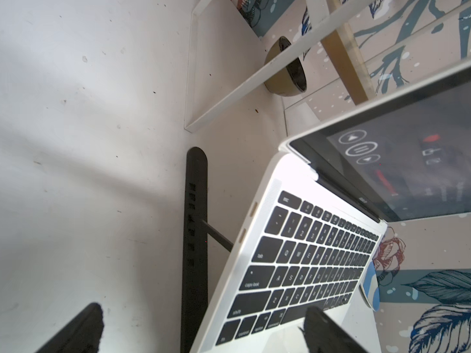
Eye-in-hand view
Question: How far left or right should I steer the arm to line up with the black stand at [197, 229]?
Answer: Left: 0.8 centimetres

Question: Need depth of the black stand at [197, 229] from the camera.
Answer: 22.3 centimetres

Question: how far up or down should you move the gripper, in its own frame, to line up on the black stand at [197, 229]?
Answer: Down: 4.6 centimetres

